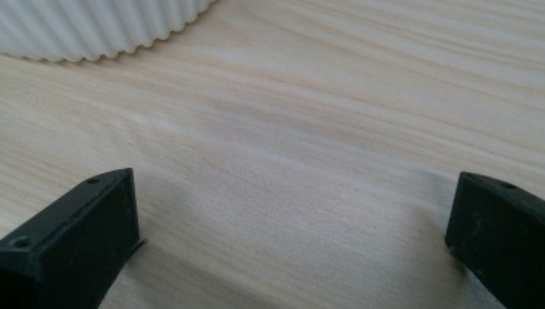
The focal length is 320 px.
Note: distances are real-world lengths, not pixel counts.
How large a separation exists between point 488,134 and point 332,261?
0.071 m

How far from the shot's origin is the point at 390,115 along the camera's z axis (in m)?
0.115

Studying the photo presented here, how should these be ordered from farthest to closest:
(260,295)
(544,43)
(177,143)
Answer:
1. (544,43)
2. (177,143)
3. (260,295)

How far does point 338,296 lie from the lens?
0.292ft

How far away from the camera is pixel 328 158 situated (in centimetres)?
10.7

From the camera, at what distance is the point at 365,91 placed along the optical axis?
4.69 inches

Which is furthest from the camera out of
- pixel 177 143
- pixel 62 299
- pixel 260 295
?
pixel 177 143

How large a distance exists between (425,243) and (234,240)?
0.186 ft

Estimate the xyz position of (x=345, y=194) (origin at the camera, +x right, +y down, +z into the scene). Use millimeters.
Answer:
(23, 13, 102)

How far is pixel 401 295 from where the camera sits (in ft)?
0.294

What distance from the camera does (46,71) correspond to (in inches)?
4.81

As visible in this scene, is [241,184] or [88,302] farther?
[241,184]

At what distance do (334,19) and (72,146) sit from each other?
11.3cm

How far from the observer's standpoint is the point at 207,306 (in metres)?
0.087

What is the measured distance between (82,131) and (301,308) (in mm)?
94

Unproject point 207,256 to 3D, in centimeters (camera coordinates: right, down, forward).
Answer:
(-1.9, 3.0, 9.3)

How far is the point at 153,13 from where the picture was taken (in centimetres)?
11.0

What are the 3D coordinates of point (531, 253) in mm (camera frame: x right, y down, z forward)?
(50, 19, 63)

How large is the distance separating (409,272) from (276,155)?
5.3cm

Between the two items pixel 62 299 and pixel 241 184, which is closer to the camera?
pixel 62 299

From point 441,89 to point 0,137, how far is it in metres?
0.161

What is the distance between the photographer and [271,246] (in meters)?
0.095

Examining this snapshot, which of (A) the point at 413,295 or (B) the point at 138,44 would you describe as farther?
(B) the point at 138,44
